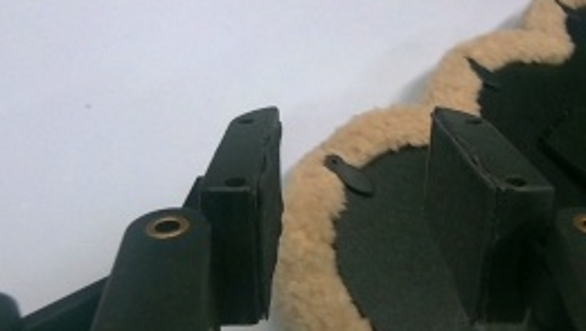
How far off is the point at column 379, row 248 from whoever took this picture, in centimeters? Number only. 16
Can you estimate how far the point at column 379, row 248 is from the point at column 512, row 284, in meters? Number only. 0.08
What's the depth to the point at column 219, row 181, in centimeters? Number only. 8
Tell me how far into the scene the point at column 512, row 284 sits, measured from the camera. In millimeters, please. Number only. 81
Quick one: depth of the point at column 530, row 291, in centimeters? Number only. 8
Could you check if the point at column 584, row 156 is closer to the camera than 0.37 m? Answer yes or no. yes
